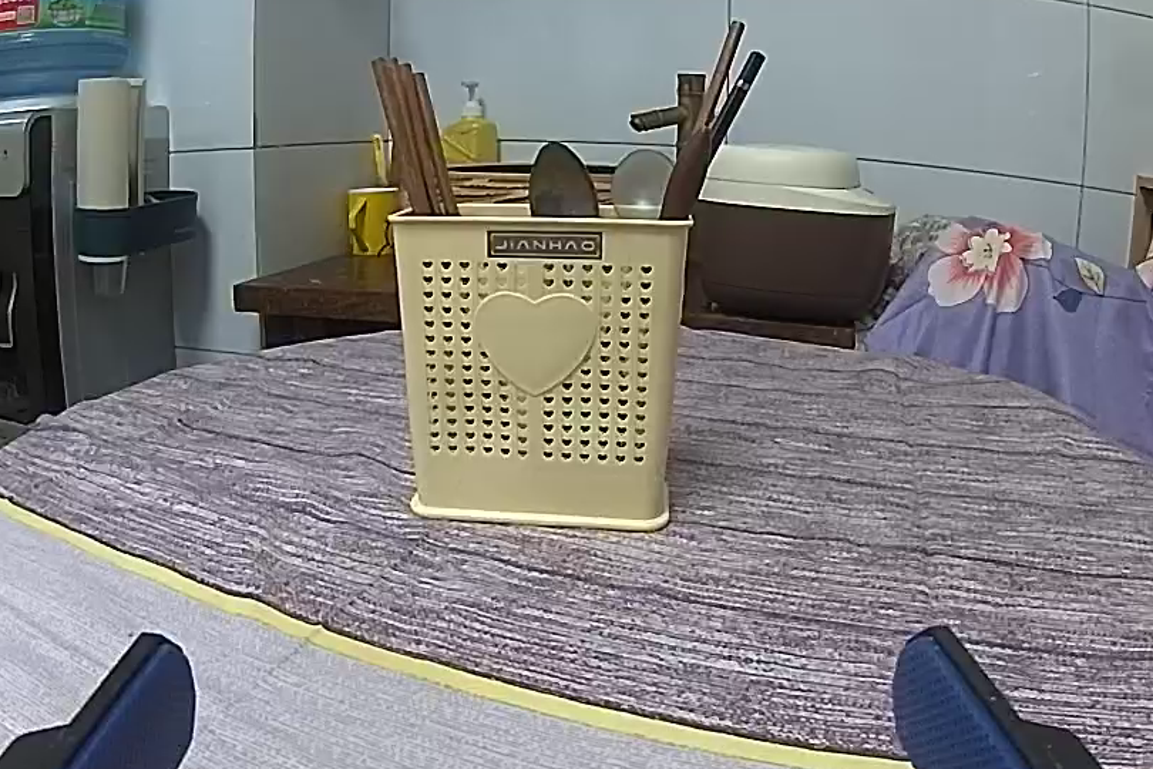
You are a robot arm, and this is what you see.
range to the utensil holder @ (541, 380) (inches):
16.5
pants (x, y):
not in this picture
